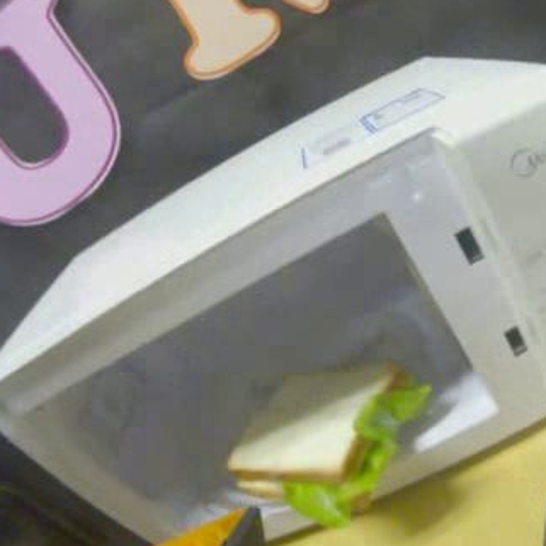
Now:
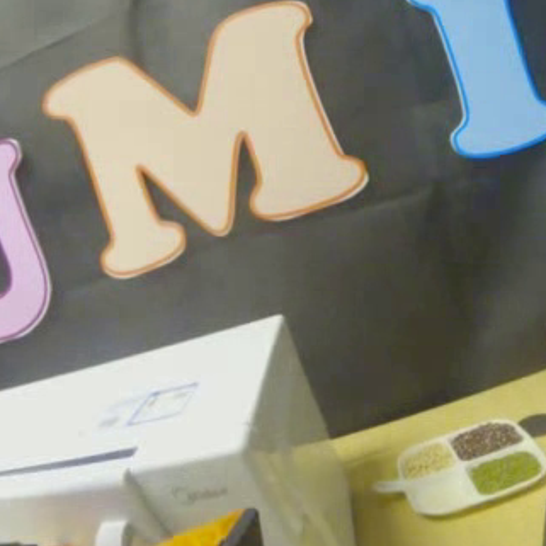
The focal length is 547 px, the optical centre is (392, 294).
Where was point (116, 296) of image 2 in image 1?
[195, 115]
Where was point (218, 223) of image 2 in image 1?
[313, 0]
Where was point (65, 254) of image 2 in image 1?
[131, 80]
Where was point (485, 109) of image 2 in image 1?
out of view
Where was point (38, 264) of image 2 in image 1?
[100, 101]
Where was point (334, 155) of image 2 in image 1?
out of view
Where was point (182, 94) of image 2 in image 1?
out of view
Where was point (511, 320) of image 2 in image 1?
out of view
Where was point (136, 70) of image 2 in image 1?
out of view
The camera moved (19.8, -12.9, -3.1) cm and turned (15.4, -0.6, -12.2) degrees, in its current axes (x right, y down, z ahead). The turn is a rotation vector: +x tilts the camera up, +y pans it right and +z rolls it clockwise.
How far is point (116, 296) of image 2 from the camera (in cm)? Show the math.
Same point in image 1: (195, 115)
Lens distortion: too large to triangulate
Estimated depth ≈ 65.9 cm
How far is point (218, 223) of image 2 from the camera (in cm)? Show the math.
Same point in image 1: (313, 0)
Lens distortion: too large to triangulate
Estimated depth ≈ 64.9 cm
